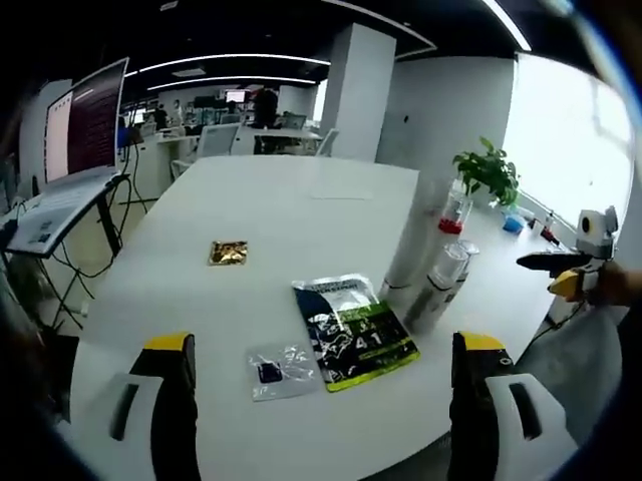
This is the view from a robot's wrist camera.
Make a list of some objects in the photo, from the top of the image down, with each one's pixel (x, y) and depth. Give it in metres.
white office chair: [292, 121], 3.378 m
white office chair: [214, 140], 1.427 m
white office chair: [325, 147], 1.949 m
green potted plant: [490, 169], 0.730 m
clear plastic bottle: [457, 207], 0.222 m
gold foil packet: [232, 253], 0.324 m
clear plastic bottle: [434, 296], 0.202 m
black green snack pouch: [355, 337], 0.226 m
small clear plastic bag: [276, 371], 0.181 m

